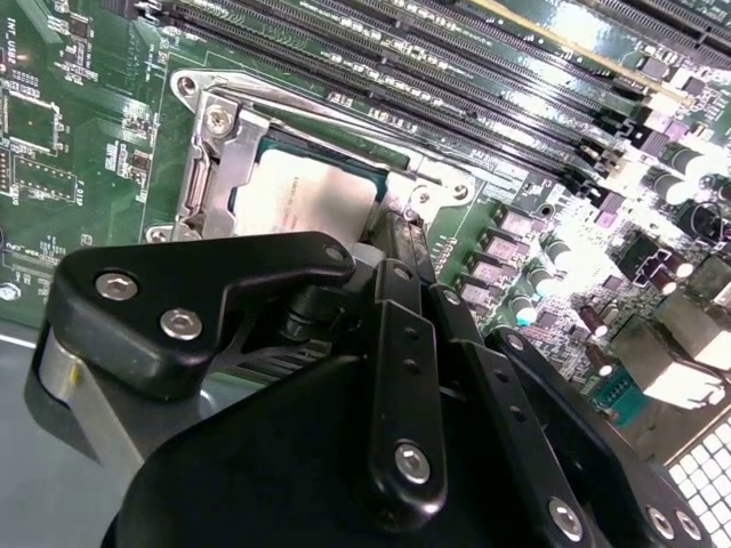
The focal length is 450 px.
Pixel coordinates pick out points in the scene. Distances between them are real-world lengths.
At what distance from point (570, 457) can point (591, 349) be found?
0.103 metres

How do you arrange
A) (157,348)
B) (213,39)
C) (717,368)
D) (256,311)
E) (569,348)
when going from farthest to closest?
(569,348)
(717,368)
(213,39)
(256,311)
(157,348)

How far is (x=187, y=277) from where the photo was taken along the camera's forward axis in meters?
0.084

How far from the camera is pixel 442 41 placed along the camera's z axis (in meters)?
0.131

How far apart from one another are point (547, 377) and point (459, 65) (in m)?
0.092

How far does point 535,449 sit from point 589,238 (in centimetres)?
11.2

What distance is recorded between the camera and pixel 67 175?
155 millimetres

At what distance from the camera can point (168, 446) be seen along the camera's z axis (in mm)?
59

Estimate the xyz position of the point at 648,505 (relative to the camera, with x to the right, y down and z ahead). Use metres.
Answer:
(0.053, 0.044, 0.083)

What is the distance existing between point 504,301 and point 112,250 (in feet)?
0.473

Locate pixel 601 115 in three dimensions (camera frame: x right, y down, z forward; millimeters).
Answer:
(74, -48, 140)

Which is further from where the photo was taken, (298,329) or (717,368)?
(717,368)

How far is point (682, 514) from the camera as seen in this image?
8.5cm

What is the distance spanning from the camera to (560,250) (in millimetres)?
162

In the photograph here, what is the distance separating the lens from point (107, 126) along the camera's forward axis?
0.146m

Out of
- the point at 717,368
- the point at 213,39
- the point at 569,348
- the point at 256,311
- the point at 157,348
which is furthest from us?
the point at 569,348

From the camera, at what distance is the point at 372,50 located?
132 millimetres

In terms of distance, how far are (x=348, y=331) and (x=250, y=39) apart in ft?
0.294

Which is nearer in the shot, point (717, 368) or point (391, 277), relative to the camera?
point (391, 277)

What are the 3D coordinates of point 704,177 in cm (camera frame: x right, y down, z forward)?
(11.7, -3.2, 15.4)

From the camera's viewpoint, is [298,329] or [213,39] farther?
[213,39]

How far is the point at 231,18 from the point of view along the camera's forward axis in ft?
0.420

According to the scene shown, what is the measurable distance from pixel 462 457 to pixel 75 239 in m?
0.159
